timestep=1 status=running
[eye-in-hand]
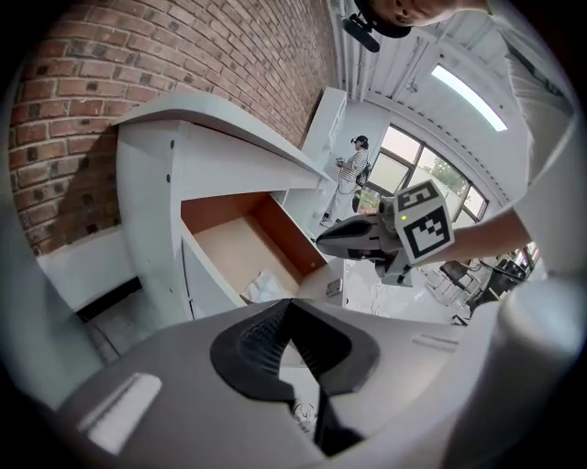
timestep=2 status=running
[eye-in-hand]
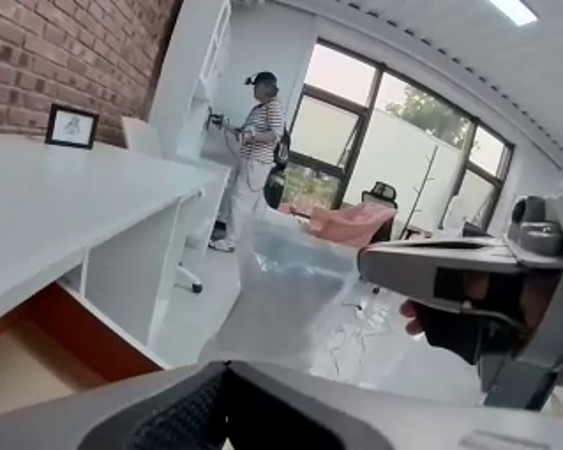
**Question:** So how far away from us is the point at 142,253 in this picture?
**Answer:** approx. 788 mm

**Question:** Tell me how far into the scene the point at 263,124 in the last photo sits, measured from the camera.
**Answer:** approx. 2230 mm

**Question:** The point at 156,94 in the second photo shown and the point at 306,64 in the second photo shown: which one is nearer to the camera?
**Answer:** the point at 156,94 in the second photo shown

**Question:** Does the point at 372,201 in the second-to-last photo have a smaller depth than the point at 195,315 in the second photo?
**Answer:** no

